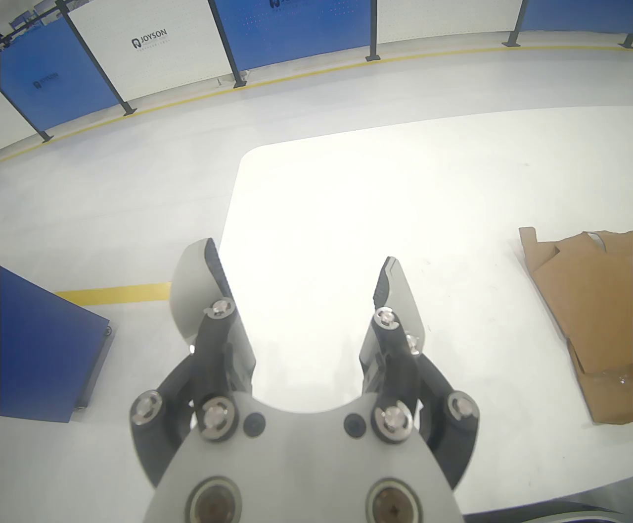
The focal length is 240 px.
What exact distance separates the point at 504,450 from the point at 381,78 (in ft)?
9.133

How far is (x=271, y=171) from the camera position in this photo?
0.475m

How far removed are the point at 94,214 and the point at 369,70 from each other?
9.219ft

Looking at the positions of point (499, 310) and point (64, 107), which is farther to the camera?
point (64, 107)

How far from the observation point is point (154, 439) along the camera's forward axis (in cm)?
6.5

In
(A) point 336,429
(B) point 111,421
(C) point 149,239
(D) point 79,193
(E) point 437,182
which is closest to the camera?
(A) point 336,429

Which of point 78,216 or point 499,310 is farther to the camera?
point 78,216

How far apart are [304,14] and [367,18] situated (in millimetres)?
603

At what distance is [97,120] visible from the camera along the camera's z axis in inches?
118.34

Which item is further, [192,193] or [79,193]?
[79,193]

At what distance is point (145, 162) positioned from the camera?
2.082 metres

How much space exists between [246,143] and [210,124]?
67.2cm

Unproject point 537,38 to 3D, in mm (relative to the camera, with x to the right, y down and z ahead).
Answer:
(2353, -2273, 2061)

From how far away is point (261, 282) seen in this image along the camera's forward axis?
329 mm

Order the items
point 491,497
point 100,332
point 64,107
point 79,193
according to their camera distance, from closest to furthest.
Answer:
point 491,497, point 100,332, point 79,193, point 64,107

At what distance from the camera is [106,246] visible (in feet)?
5.028

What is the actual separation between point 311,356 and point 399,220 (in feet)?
0.759

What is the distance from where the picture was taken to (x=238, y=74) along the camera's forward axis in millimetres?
2669

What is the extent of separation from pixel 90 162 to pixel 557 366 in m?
3.459

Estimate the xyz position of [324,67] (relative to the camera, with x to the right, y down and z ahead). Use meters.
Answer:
(0.186, -2.150, 2.543)

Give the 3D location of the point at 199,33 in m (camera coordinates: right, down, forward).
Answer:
(-1.133, -2.377, 2.306)

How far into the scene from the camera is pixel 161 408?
7.2 centimetres

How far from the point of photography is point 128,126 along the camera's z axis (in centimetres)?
267.8
